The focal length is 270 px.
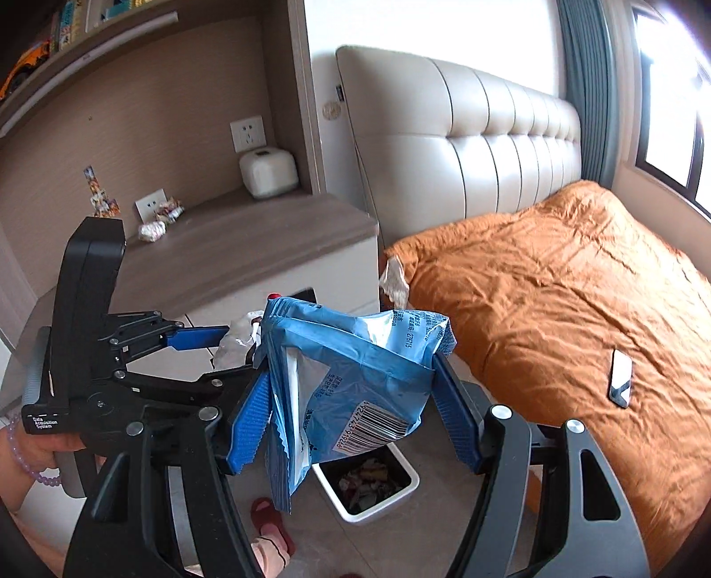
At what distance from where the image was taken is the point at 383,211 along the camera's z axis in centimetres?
73.4

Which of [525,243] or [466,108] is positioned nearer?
[466,108]

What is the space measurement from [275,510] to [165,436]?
95.0 centimetres

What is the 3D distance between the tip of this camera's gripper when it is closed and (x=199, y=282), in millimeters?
309

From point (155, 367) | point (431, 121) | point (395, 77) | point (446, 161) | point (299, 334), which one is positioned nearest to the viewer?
point (299, 334)

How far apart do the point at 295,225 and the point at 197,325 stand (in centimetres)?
22.8

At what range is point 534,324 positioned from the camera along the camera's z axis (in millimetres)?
566

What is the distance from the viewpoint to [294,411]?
0.326 feet

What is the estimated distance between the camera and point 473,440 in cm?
6.4

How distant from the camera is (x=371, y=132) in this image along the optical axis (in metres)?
0.629

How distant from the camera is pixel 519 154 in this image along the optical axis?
850mm

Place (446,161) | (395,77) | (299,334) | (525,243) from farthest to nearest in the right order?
(525,243) > (446,161) > (395,77) > (299,334)

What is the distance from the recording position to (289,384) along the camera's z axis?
0.326ft

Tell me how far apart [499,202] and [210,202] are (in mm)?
949

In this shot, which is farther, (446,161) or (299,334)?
(446,161)

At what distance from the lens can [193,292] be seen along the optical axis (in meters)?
0.328

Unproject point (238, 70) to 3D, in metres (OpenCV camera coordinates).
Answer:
(-0.287, -0.552, 0.464)

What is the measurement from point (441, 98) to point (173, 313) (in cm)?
81.9

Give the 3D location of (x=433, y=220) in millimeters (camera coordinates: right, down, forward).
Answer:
(234, -213, 764)

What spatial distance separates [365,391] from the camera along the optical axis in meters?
0.103

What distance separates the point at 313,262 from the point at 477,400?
14.18 inches

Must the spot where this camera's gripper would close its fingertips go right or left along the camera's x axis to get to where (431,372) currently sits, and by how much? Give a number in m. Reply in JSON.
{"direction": "right", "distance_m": 0.031}

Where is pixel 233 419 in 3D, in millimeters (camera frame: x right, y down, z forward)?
(-35, 37, 68)

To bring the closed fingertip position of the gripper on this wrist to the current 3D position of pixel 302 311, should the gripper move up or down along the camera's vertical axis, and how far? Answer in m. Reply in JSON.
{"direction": "up", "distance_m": 0.029}

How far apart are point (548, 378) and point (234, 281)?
2.050ft

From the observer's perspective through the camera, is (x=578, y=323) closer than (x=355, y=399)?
No

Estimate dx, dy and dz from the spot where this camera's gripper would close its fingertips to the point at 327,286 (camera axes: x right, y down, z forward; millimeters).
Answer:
(-46, -47, 329)
